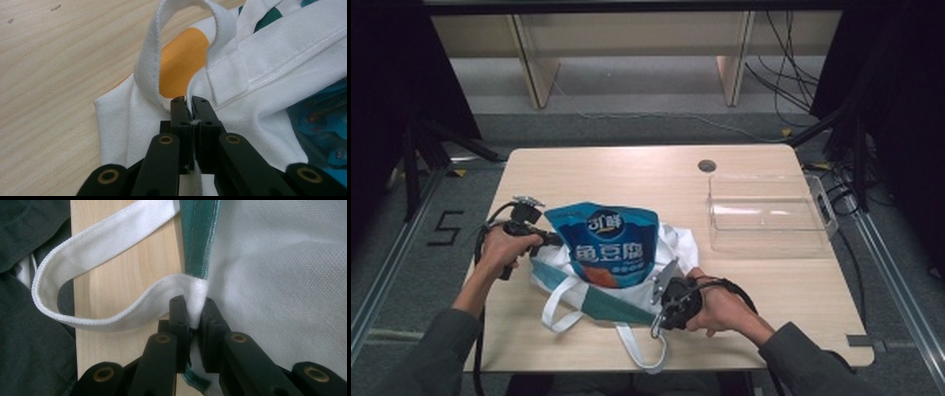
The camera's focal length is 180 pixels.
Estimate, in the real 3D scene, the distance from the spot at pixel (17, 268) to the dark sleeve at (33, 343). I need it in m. Approx. 0.080 metres.
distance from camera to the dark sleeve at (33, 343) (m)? Approx. 0.155 metres.
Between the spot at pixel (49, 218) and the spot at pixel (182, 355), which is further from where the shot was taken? The spot at pixel (49, 218).
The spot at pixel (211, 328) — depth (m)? Approx. 0.076 metres.
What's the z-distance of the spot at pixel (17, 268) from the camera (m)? Approx. 0.176 metres.
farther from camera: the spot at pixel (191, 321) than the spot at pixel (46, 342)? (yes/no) No.
